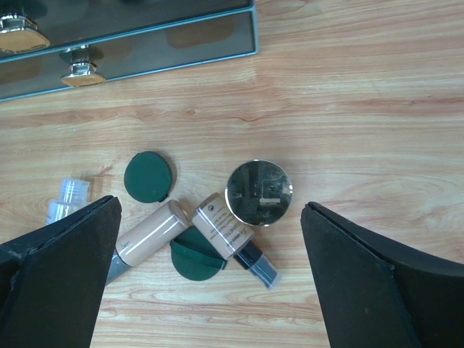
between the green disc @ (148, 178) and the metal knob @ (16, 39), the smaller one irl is the metal knob.
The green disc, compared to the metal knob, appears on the right side in the image.
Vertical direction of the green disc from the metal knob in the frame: down
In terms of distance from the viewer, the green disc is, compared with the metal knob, farther.
